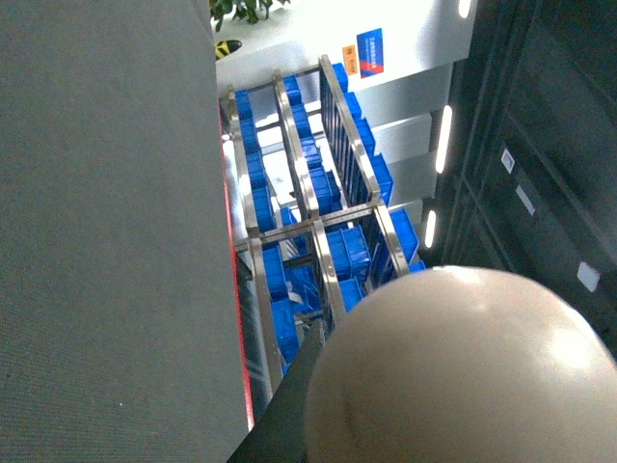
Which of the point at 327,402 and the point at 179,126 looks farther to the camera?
the point at 179,126

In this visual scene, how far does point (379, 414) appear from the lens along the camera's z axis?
0.070 metres

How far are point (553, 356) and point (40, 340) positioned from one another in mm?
303

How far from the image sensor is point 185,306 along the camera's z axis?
1.660 feet

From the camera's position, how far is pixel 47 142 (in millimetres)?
325

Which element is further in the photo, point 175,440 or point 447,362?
point 175,440

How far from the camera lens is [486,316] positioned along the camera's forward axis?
2.90 inches

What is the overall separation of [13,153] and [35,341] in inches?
5.51

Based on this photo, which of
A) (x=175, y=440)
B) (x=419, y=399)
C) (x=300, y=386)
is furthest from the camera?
(x=175, y=440)

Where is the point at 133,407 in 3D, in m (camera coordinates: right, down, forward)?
(-0.161, 0.147, 0.339)

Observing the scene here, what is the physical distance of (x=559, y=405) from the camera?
0.208ft

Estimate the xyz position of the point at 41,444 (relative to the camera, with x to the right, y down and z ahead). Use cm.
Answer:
(-17.2, 12.8, 24.2)

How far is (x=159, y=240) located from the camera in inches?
19.07

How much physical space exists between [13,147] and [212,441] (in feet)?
1.250

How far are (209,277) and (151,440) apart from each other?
0.987ft

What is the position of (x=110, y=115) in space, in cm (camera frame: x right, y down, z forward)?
(-23.8, -14.6, 44.6)

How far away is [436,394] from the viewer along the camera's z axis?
6.7 cm

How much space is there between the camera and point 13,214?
26.9cm

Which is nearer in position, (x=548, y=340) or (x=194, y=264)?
(x=548, y=340)

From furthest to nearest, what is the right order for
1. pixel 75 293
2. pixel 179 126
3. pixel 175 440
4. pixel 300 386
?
pixel 179 126
pixel 175 440
pixel 75 293
pixel 300 386

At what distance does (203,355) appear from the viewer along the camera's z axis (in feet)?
1.706

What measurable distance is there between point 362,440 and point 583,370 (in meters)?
0.041

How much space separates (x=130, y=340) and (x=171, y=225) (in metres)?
0.206
